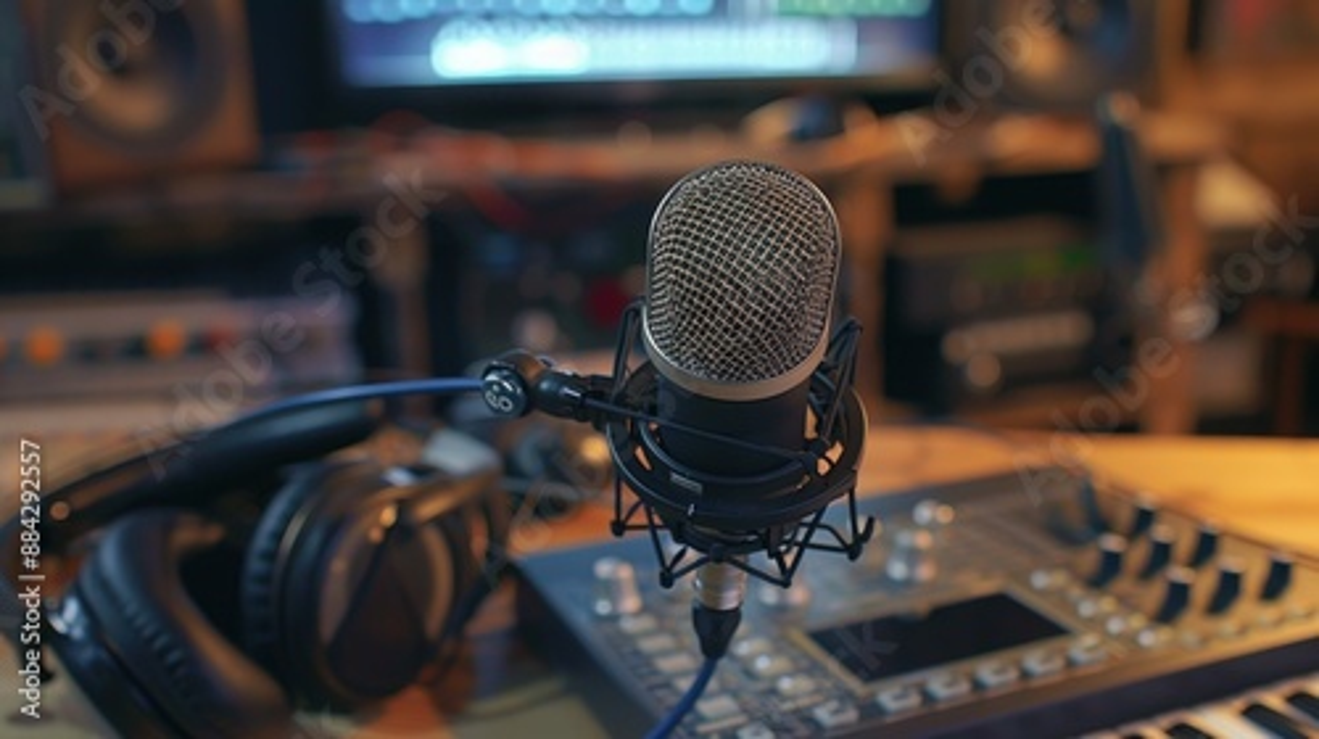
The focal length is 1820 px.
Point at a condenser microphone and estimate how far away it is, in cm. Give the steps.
Pixel: (726, 389)
Edge pixels: (710, 653), (737, 162)
Apparent size = √((737 − 710)² + (653 − 162)²) = 492 px
Physical size ≈ 15.8 cm
Depth = focal length × physical size ÷ apparent size = 1820 × 15.8 ÷ 492 = 58.4 cm
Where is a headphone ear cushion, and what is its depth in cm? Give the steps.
Pixel: (273, 566)
Edge pixels: (254, 658), (296, 468)
Apparent size = √((296 − 254)² + (658 − 468)²) = 195 px
Physical size ≈ 7.6 cm
Depth = focal length × physical size ÷ apparent size = 1820 × 7.6 ÷ 195 = 70.9 cm
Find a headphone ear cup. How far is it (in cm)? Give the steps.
Pixel: (344, 587)
Edge pixels: (338, 463), (349, 706)
Apparent size = √((349 − 338)² + (706 − 463)²) = 243 px
Physical size ≈ 9.5 cm
Depth = focal length × physical size ÷ apparent size = 1820 × 9.5 ÷ 243 = 71.2 cm
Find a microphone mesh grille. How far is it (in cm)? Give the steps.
Pixel: (742, 273)
Edge pixels: (716, 381), (766, 164)
Apparent size = √((766 − 716)² + (381 − 164)²) = 223 px
Physical size ≈ 7.1 cm
Depth = focal length × physical size ÷ apparent size = 1820 × 7.1 ÷ 223 = 57.9 cm
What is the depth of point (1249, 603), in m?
0.751
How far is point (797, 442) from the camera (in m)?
0.594
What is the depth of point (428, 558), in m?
0.739
